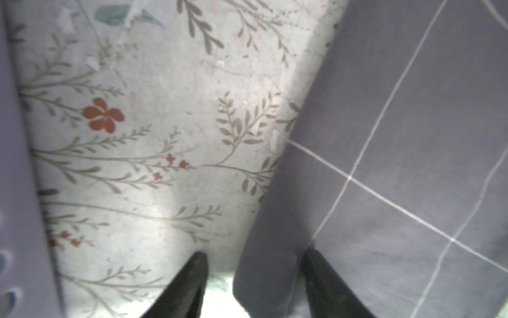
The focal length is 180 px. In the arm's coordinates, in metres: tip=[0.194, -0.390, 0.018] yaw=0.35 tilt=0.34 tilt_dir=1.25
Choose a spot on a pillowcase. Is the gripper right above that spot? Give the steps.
Pillowcase: pixel (398, 137)
Where the gripper would land: (253, 258)
Offset right in the image ≈ 0.068 m
Offset up in the image ≈ 0.060 m
Image right, in the arm's axes = (cos(yaw), sin(yaw)) = (cos(0.35), sin(0.35)) = (0.939, 0.343)
Image up, in the arm's axes = (-sin(yaw), cos(yaw)) = (-0.343, 0.939)
Move = offset right × image right + offset up × image up = 0.068 × (0.939, 0.343) + 0.060 × (-0.343, 0.939) = (0.043, 0.080) m
New position = tip + move = (0.194, -0.390) + (0.043, 0.080) = (0.237, -0.310) m
Length of the move = √(0.043² + 0.080²) = 0.091 m
Lined up (within 0.02 m)? 0.091 ≥ 0.02, so no
